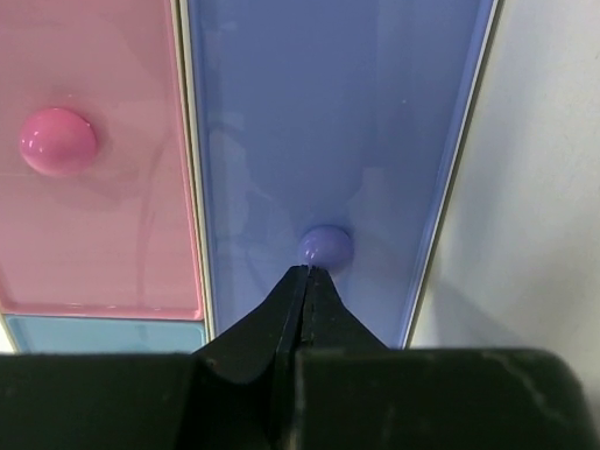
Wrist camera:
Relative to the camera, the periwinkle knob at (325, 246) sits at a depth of 6.2 inches.
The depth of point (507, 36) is 4.3 inches.
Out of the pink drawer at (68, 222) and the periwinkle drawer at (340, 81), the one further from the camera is the pink drawer.
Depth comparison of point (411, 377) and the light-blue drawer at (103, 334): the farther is the light-blue drawer at (103, 334).
